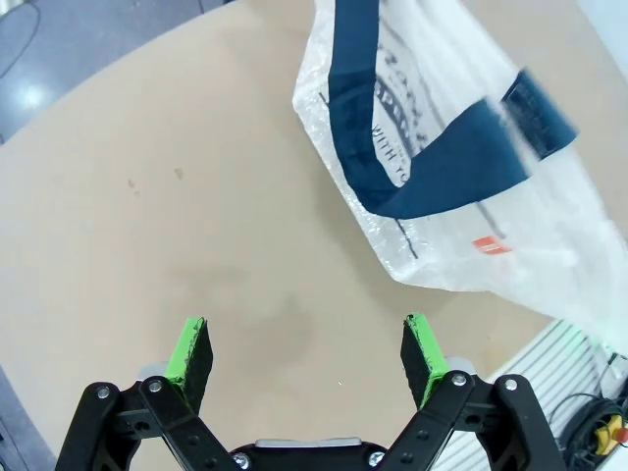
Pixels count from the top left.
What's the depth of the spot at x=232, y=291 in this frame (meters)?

0.374 meters

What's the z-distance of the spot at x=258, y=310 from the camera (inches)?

14.8 inches

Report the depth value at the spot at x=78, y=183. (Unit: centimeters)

35.2 centimeters

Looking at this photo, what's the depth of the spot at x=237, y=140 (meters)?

0.384 meters

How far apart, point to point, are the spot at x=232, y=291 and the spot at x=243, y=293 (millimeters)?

13 millimeters

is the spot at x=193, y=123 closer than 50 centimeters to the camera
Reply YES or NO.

YES

